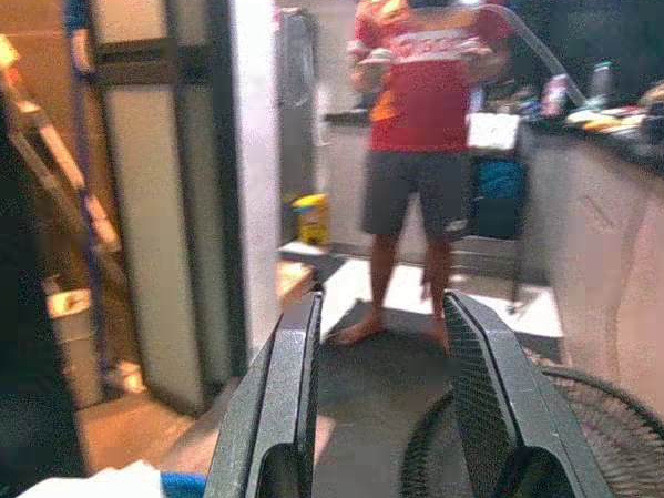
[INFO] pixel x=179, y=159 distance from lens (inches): 38.9
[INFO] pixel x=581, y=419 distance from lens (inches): 19.9
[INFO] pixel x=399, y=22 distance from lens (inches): 49.8
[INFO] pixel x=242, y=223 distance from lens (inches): 45.8
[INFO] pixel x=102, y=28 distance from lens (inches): 40.5
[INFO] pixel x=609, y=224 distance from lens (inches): 44.4
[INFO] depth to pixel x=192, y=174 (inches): 39.9
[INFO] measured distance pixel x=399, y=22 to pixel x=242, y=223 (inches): 28.5
